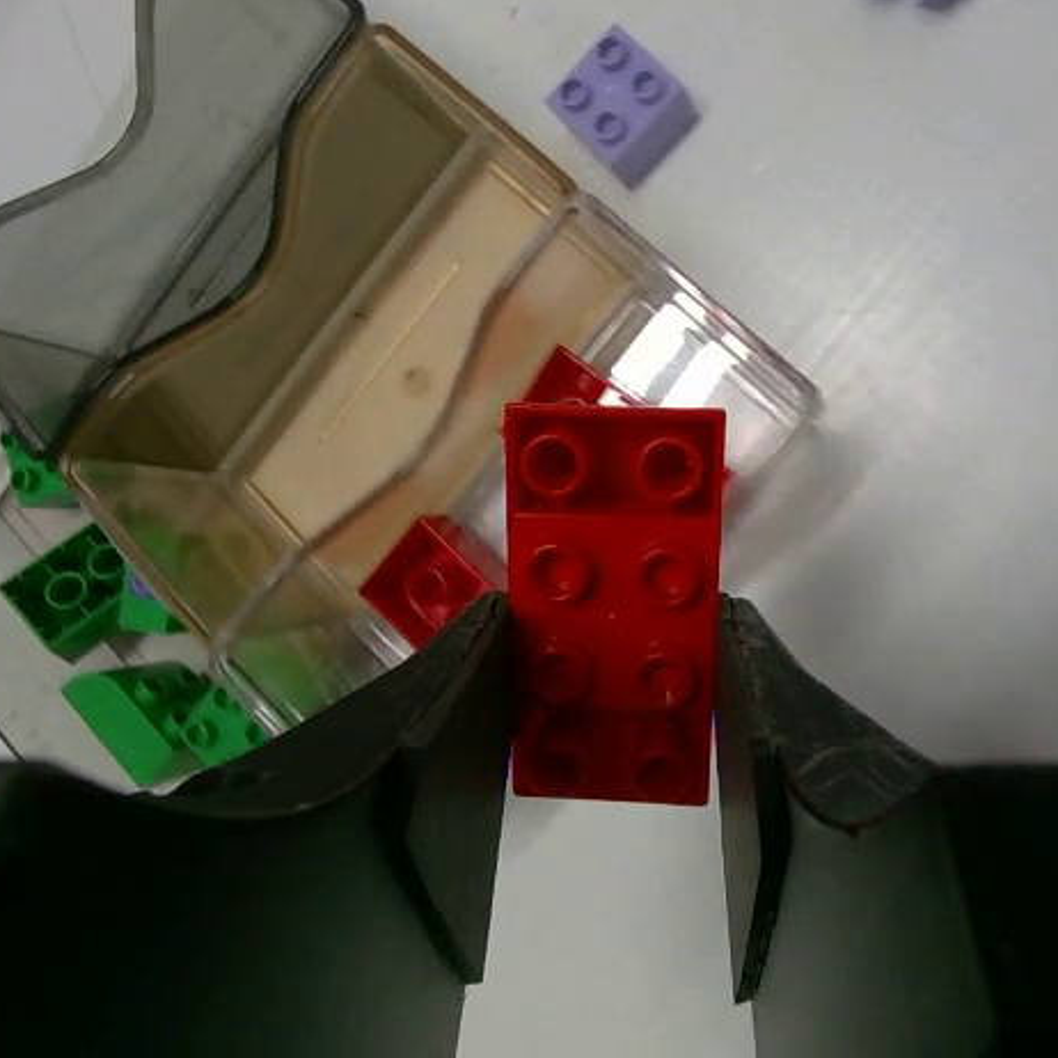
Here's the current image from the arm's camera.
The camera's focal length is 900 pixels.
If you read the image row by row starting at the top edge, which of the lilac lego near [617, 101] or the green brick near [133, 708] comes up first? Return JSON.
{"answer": "the lilac lego"}
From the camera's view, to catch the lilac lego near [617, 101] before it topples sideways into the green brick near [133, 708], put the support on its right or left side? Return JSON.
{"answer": "left"}
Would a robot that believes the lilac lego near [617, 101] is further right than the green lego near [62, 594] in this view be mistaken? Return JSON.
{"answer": "no"}
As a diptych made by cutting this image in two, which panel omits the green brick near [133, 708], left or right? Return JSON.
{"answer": "right"}
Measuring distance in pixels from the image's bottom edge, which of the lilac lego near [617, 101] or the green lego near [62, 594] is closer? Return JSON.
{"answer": "the green lego"}
